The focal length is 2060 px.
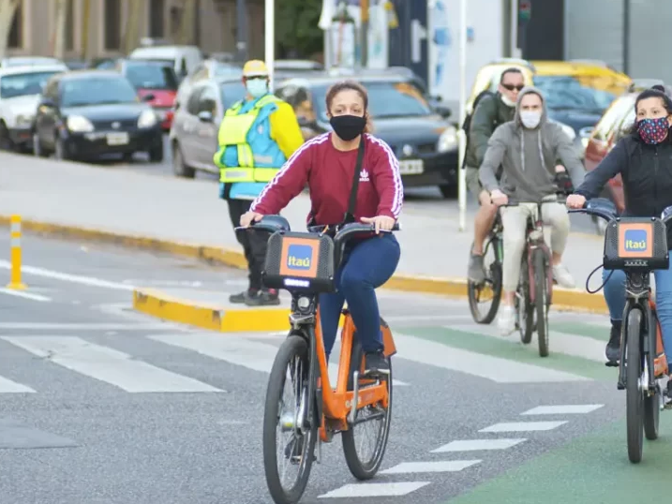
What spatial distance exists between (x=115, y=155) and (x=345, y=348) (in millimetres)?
30212

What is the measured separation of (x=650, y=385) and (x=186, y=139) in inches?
861

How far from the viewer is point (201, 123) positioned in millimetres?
29916

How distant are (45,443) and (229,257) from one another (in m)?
10.5

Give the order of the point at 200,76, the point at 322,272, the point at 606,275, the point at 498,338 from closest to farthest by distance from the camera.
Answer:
the point at 322,272 → the point at 606,275 → the point at 498,338 → the point at 200,76

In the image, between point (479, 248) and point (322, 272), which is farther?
point (479, 248)

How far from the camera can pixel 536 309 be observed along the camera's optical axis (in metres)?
12.7

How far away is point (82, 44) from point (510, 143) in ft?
209

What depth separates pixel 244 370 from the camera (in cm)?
1236

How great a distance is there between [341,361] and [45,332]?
20.9 ft

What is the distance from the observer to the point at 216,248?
66.4 feet

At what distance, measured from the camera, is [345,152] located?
856 cm

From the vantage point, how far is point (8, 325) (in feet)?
49.0

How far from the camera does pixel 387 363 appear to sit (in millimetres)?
8702

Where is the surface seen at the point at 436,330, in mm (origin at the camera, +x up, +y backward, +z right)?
(-545, -14357, 699)

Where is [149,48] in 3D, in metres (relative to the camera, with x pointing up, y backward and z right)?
(5.85, -59.23, -5.35)

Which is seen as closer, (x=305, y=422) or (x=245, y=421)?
(x=305, y=422)

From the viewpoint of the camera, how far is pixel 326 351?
839 centimetres

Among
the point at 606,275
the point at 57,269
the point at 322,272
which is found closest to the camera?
the point at 322,272

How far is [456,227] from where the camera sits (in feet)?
70.3

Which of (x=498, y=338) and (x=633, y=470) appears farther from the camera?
(x=498, y=338)

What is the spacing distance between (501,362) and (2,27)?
4733 cm

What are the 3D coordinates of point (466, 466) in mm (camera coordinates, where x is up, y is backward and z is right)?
(-939, -9031, 571)
